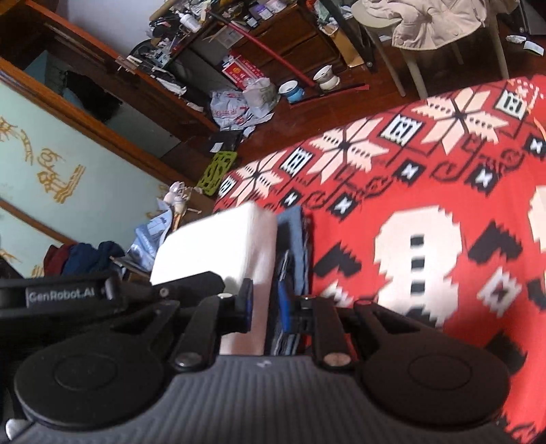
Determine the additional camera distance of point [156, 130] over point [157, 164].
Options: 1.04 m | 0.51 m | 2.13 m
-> 1.04 m
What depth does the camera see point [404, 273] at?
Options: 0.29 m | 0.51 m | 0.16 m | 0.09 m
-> 0.16 m
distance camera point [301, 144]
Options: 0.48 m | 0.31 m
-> 0.31 m
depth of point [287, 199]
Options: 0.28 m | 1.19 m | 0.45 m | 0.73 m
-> 0.28 m
